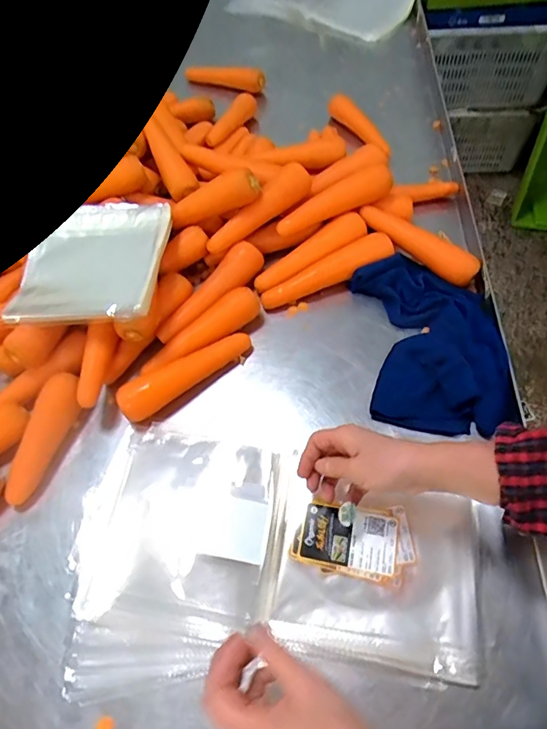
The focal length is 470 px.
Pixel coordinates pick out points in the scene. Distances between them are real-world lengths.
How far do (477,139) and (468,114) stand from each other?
0.394 meters

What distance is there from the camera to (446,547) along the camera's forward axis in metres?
0.492

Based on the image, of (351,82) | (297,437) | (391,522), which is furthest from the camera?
(351,82)

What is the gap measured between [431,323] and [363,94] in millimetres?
678

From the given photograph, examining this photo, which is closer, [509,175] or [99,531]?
[99,531]

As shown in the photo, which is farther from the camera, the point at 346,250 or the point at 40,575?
the point at 346,250

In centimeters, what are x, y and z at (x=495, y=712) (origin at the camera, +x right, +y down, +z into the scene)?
(19.6, 30.7, 41.5)

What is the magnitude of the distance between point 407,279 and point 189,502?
0.415m

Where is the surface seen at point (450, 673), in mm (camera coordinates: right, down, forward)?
(161, 282, 428)

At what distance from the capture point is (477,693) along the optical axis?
0.423 metres

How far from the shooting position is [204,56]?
1223 mm

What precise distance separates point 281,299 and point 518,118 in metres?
2.231

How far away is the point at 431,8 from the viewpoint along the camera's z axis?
65.25 inches

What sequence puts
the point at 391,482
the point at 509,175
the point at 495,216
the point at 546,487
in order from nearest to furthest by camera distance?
the point at 546,487
the point at 391,482
the point at 495,216
the point at 509,175

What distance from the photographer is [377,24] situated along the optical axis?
44.37 inches

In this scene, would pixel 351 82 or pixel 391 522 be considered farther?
pixel 351 82

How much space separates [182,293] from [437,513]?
44.7 centimetres

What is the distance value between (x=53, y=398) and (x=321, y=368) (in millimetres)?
345

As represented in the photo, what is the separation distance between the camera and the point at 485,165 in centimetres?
249.9

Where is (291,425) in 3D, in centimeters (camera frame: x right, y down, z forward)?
(2.1, 7.4, 57.4)

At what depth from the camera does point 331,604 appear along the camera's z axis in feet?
1.525

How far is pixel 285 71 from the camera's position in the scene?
1.168 meters

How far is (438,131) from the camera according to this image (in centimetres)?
90.5
